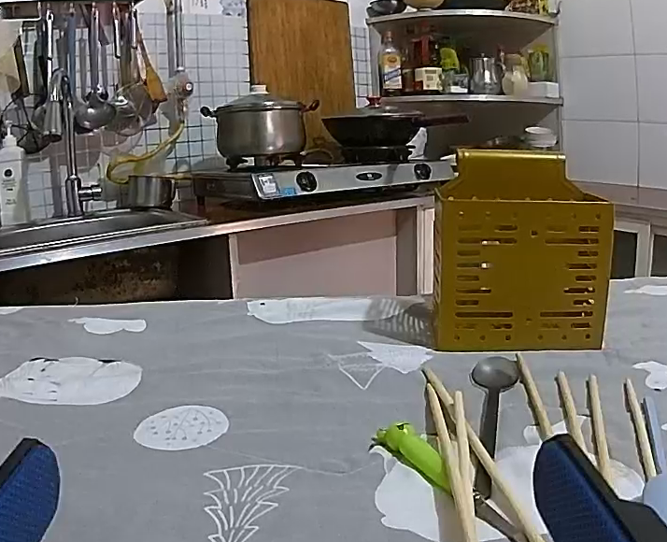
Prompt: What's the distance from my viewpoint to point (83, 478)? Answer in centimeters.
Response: 28.7 cm

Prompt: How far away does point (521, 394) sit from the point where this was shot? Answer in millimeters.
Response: 390 mm

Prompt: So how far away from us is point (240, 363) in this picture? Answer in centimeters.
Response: 45.1 cm

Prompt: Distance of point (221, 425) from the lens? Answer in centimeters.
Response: 35.6 cm

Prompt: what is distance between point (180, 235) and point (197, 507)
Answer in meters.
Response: 0.927 m

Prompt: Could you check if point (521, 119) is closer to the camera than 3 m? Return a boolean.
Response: true

